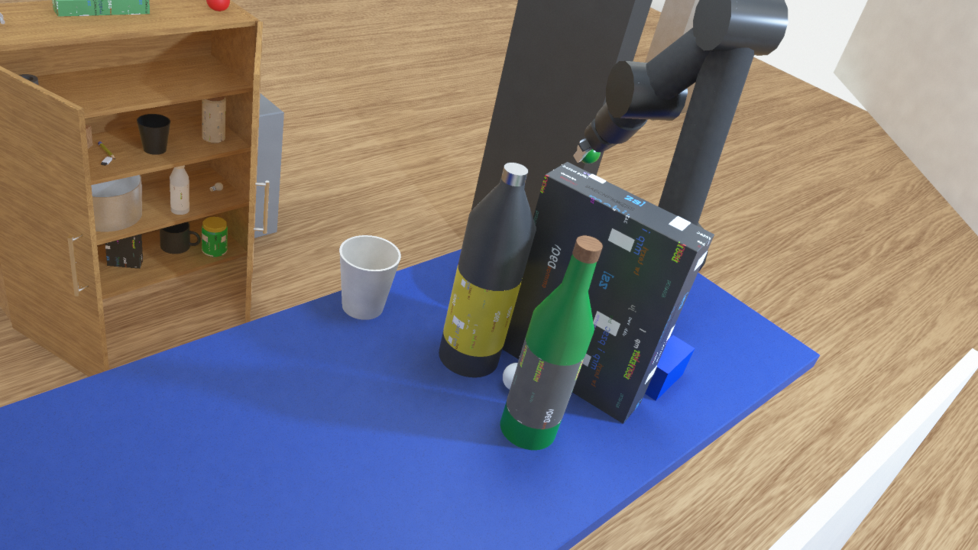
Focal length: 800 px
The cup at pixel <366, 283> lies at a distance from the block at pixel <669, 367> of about 45 cm.
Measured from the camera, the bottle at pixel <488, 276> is 102 cm away.
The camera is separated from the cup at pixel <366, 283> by 113 cm.
